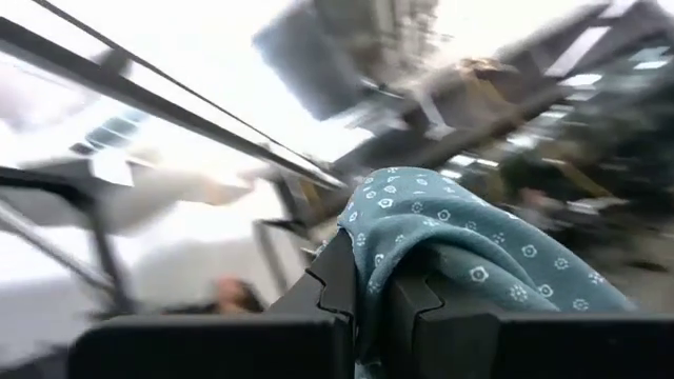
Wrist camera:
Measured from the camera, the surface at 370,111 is 3.75 m away.
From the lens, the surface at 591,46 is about 3.62 m away.
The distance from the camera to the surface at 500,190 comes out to 3.69 m.
